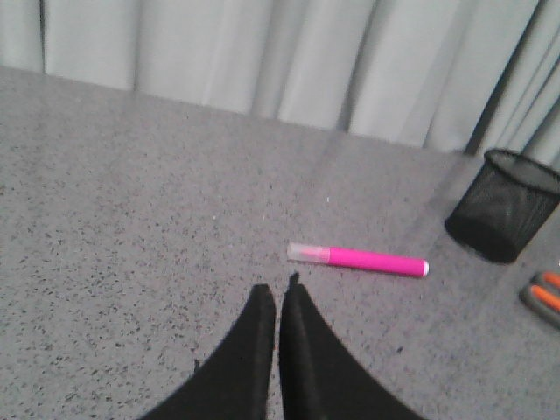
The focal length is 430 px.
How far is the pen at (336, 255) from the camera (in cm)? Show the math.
Real size ≈ 13.1 cm
Endpoints: (287, 249), (427, 268)
Apparent size = sqrt((427 - 287)^2 + (268 - 249)^2) = 141 px
Distance = focal length * real size / apparent size = 430 * 13.1 / 141 = 40.0 cm
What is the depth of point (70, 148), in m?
0.419
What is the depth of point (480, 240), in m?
0.453
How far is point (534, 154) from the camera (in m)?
0.771
